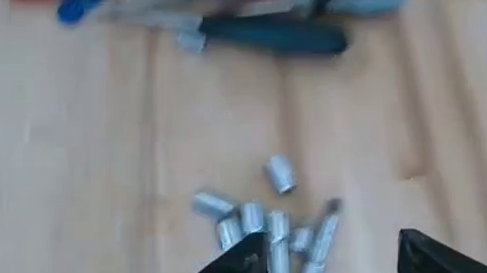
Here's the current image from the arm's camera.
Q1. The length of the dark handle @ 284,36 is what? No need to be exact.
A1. Probably 11 centimetres.

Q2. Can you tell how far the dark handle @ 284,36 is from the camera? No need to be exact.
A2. It's roughly 31 centimetres from the lens.

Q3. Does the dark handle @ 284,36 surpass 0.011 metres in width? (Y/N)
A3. Y

